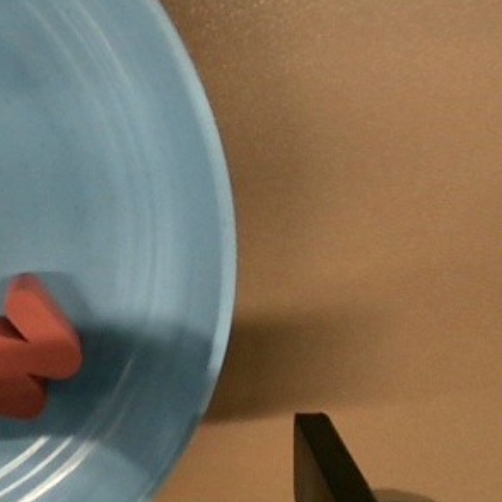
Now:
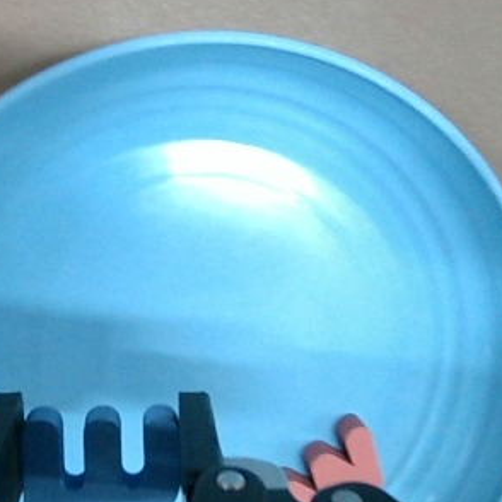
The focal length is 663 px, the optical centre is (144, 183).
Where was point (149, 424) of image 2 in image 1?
moved
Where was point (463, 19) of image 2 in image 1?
out of view
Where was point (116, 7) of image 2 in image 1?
out of view
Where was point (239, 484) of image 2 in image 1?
on the gripper
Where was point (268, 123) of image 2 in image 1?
out of view
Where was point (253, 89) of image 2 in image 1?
out of view
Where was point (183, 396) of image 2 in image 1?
on the gripper
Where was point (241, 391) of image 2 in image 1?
out of view
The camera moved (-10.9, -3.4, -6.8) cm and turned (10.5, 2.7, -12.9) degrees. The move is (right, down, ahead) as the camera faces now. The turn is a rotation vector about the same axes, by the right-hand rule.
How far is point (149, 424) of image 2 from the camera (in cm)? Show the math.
Match in image 1: it moved, so can't triangulate
Depth ≈ 14.8 cm
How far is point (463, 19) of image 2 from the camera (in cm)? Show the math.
Match in image 1: out of view, so can't triangulate
Depth ≈ 20.1 cm
